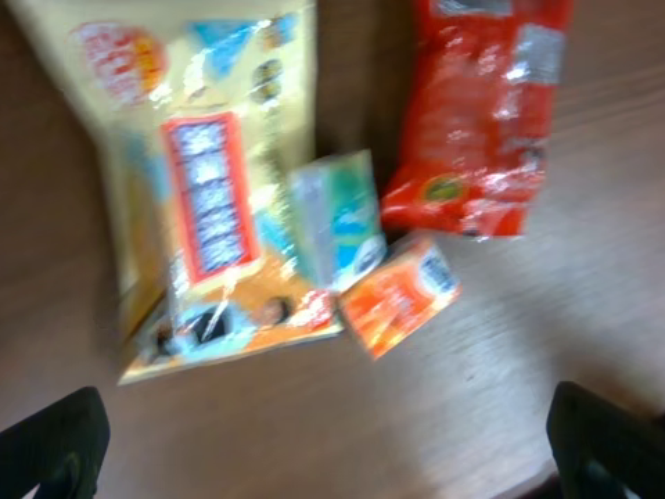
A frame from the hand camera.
Report the depth value at the red snack packet at (470, 178). [inches] Answer in a sentence. Answer: The image puts the red snack packet at (470, 178) at a depth of 11.2in.
Estimate depth: the orange packet at (410, 289). [inches] Answer in a sentence. Answer: The depth of the orange packet at (410, 289) is 11.5in.
Next: overall length of the orange packet at (410, 289). [inches] Answer in a sentence. Answer: At its longest, the orange packet at (410, 289) measures roughly 2.9in.
